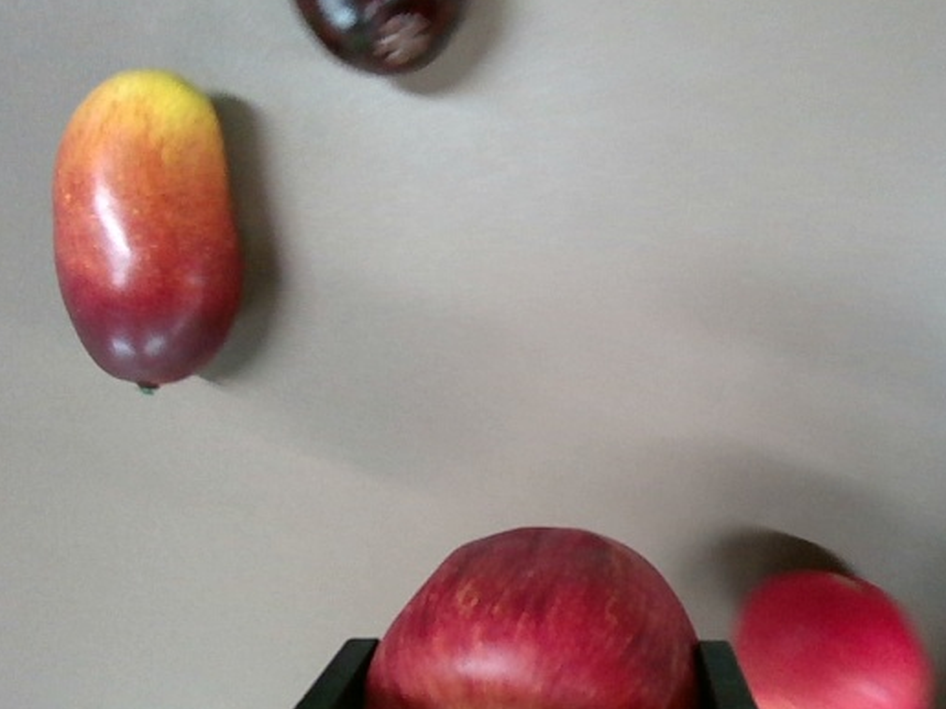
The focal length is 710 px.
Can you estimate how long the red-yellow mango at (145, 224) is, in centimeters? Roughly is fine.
Approximately 11 centimeters.
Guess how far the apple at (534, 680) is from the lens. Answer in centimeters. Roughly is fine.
Maybe 12 centimeters.
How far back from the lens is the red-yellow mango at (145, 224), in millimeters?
Close to 257 millimeters.
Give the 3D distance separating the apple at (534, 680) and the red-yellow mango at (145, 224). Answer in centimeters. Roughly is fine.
My estimate is 23 centimeters.
